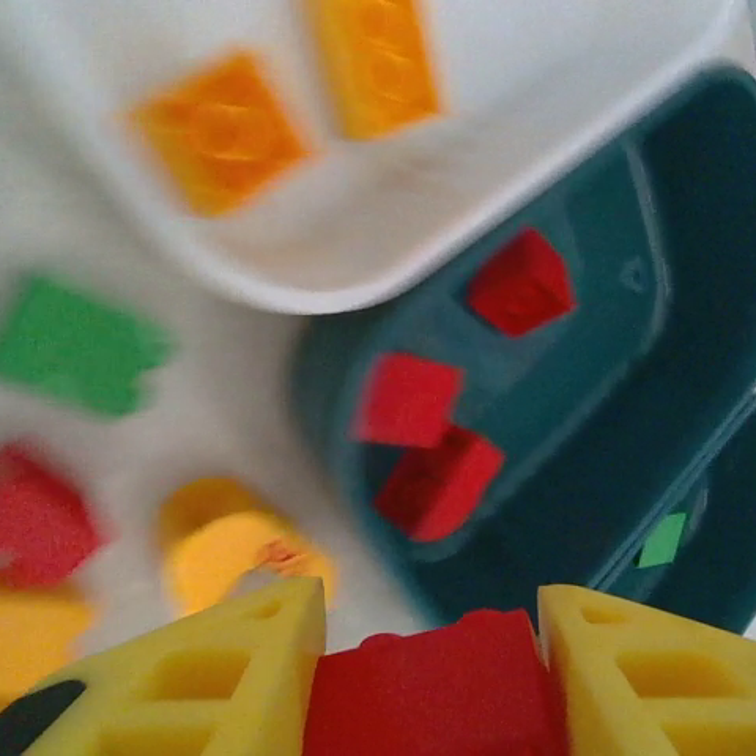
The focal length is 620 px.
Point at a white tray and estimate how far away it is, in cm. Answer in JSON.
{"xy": [544, 77], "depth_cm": 25.3}
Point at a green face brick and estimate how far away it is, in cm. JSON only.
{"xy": [660, 550], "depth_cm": 35.8}
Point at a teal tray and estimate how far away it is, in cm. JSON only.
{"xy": [615, 402], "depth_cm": 33.3}
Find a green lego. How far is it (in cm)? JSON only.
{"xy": [65, 345], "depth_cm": 16.8}
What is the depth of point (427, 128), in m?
0.232
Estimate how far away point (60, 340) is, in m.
0.167
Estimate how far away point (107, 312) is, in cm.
17.2
